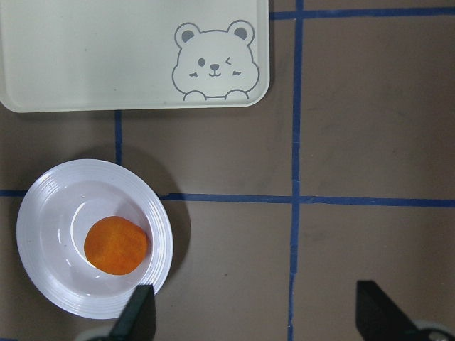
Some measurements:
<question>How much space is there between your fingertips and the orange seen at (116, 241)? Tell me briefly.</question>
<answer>Distance from the claw tips to the orange seen at (116, 241) is estimated at 12.7 in.</answer>
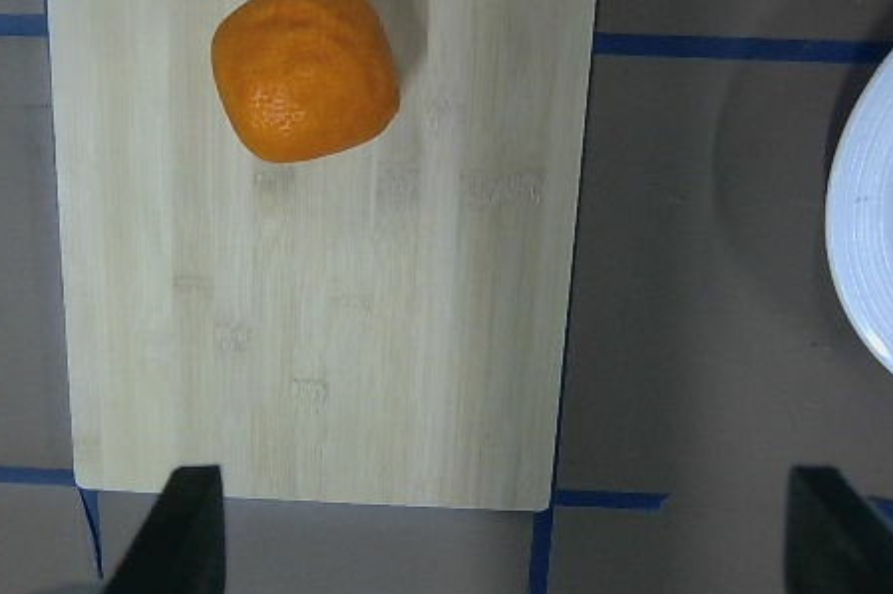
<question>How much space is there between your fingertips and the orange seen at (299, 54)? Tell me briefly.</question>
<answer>Distance from the claw tips to the orange seen at (299, 54) is estimated at 8.7 in.</answer>
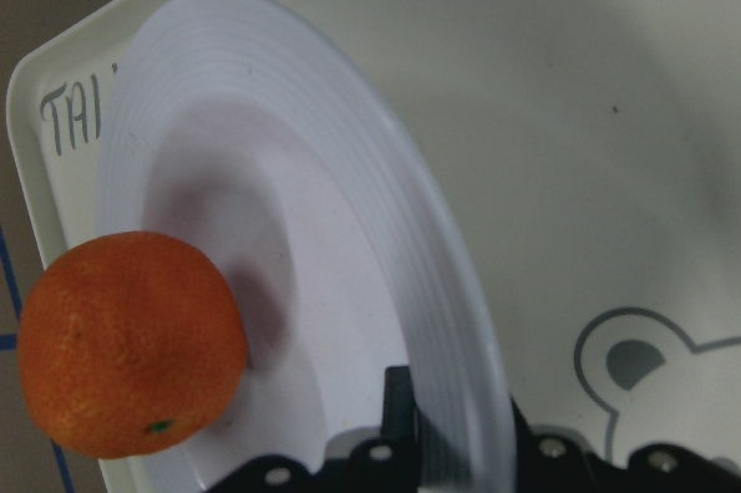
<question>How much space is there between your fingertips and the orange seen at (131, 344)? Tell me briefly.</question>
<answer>Distance from the claw tips to the orange seen at (131, 344) is estimated at 3.5 in.</answer>
